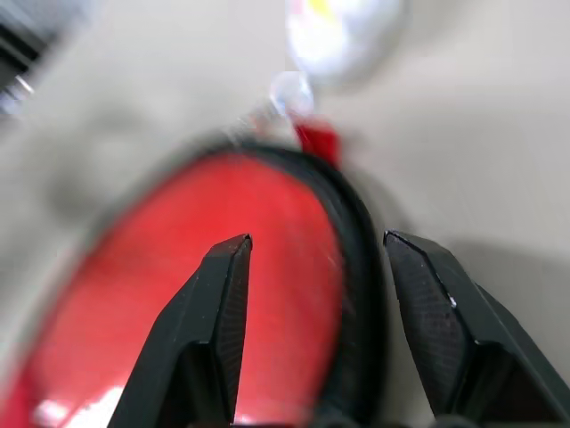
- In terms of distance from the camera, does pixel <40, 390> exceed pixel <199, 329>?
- yes
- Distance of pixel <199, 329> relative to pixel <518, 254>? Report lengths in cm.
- 10.6cm
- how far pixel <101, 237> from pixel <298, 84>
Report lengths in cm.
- 16.0cm
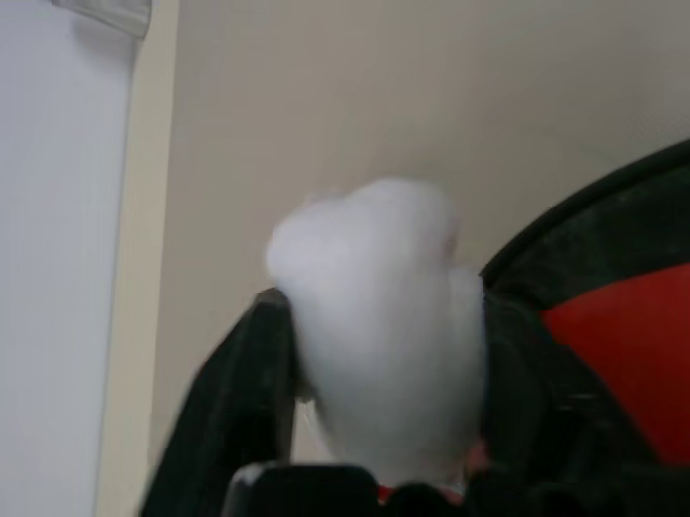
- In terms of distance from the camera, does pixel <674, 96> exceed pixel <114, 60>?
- no
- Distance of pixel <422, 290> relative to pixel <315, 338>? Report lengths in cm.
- 2.1cm
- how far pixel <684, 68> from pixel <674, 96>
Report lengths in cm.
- 0.7cm
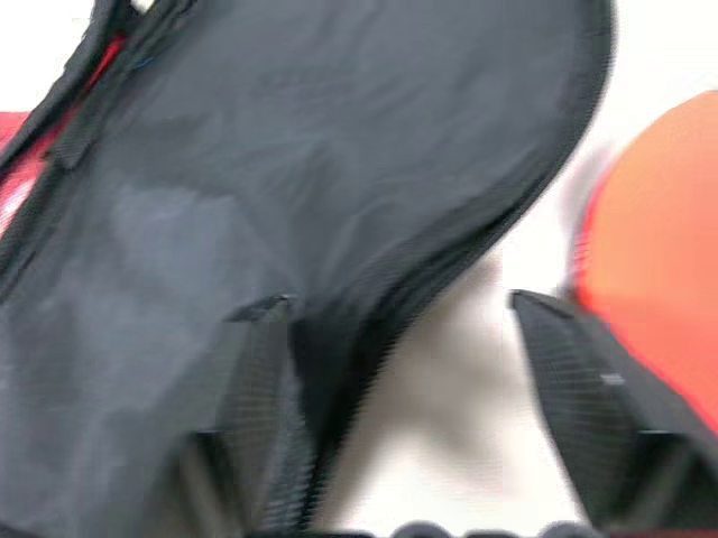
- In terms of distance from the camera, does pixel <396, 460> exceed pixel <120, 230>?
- no
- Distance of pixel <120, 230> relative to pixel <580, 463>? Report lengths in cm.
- 14.8cm
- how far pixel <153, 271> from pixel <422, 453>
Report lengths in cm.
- 9.8cm
